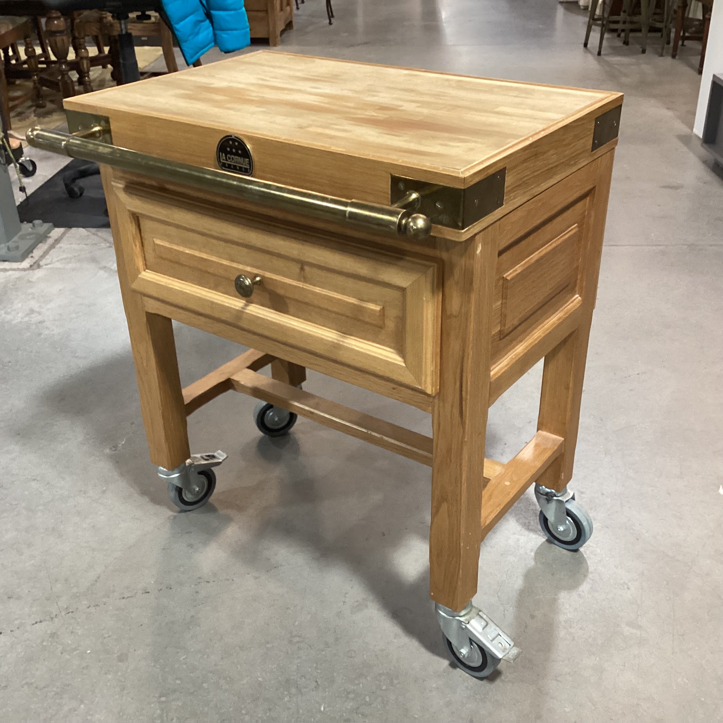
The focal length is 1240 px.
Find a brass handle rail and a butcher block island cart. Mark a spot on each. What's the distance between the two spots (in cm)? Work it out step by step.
Brass handle rail: at (239, 185), depth ≈ 189.5 cm
Butcher block island cart: at (366, 272), depth ≈ 189.7 cm
Gap in the image plane ≈ 23.6 cm
Depth gap = 189.7 - 189.5 = 0.2 cm
Distance = sqrt(gap in the image plane^2 + depth gap^2) = sqrt(23.6^2 + 0.2^2) = 23.6 cm
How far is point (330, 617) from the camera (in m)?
2.348
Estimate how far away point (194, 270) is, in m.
2.160
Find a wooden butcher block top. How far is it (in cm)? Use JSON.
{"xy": [367, 128], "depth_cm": 192.0}
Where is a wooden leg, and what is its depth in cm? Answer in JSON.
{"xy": [461, 421], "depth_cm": 193.5}
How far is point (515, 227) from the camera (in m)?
1.895
